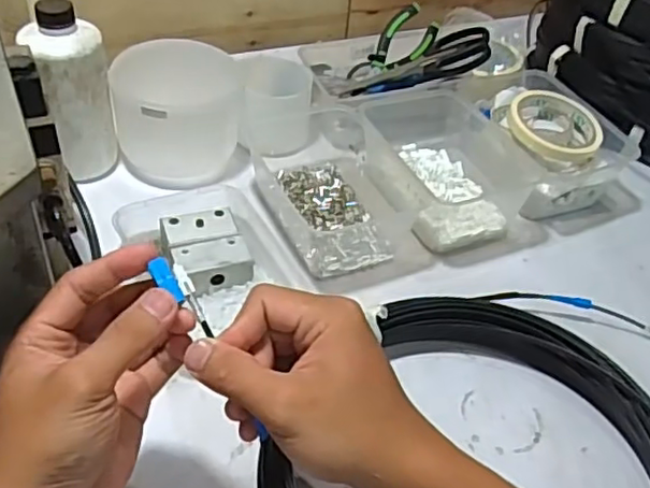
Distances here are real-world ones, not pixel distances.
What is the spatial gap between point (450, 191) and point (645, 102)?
0.775ft

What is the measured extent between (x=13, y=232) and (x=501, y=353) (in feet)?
1.20

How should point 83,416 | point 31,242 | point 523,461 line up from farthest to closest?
point 523,461 → point 31,242 → point 83,416

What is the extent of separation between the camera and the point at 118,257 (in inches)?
13.49

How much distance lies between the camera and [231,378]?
32.3cm

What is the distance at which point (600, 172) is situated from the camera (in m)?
0.65

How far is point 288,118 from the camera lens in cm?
71.3

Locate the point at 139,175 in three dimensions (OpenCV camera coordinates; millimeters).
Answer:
(-186, -68, 674)

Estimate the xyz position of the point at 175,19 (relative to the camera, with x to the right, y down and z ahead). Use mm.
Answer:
(-207, -311, 938)

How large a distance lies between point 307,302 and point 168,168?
36.1cm

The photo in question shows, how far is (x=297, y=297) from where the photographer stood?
0.35m

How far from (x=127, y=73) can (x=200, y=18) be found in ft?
1.18

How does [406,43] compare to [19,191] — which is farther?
[406,43]

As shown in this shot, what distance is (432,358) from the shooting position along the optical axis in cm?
53.7

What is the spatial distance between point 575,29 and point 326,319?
0.56m

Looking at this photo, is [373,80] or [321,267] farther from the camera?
[373,80]

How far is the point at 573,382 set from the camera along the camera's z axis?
0.51 metres

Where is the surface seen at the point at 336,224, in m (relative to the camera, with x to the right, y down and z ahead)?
(0.011, -0.019, 0.633)

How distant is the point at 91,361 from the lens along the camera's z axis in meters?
0.30

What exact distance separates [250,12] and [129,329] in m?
0.77

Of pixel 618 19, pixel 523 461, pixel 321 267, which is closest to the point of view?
pixel 523 461

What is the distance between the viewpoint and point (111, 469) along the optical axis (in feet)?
1.07

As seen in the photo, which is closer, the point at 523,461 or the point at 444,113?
the point at 523,461
